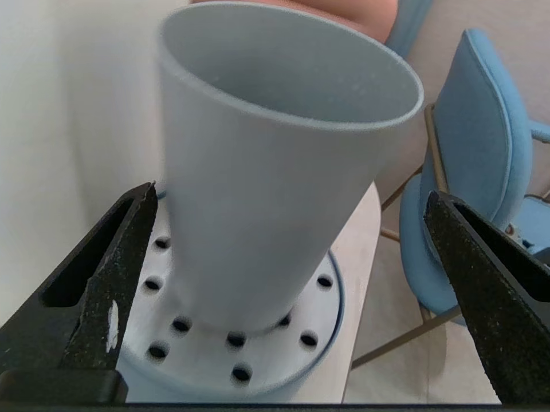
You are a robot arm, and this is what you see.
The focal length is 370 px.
Who's closer to the camera, point (135,157) or the cup wall located at (263,217)? Answer: The cup wall located at (263,217).
how far is point (66,35) from the cup wall located at (263,217) in real life
Answer in centimeters. Answer: 8.4 cm.
Give me the range from the camera to point (181,340). Answer in centimeters. Answer: 15.6 cm.
Say the depth of point (19,191). Answer in centimeters. Answer: 13.0 cm.
